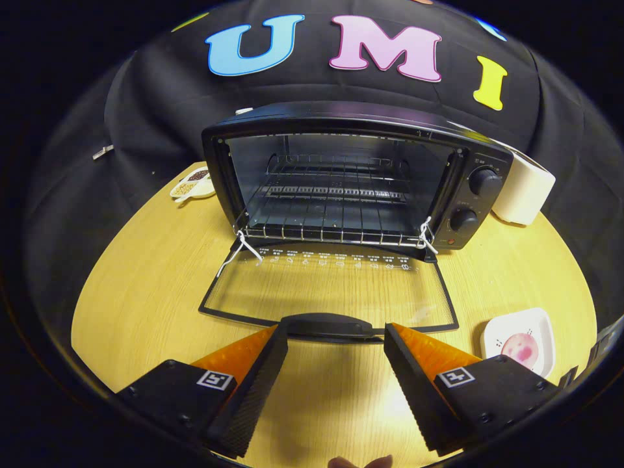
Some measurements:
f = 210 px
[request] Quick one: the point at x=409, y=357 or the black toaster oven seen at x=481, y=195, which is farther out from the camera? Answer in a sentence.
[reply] For the black toaster oven seen at x=481, y=195 versus the point at x=409, y=357, the deeper object is the black toaster oven seen at x=481, y=195.
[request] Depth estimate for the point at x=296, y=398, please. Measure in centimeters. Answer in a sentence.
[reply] The point at x=296, y=398 has a depth from the camera of 15.2 cm.
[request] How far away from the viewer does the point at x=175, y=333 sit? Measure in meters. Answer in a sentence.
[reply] From the viewpoint of this photo, the point at x=175, y=333 is 0.211 m away.
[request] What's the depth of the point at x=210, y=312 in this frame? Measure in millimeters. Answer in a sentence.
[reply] The point at x=210, y=312 has a depth from the camera of 233 mm.
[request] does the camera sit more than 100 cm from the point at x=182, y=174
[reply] No
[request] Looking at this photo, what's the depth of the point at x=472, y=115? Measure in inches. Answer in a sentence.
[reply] The z-distance from the camera to the point at x=472, y=115 is 19.0 in.
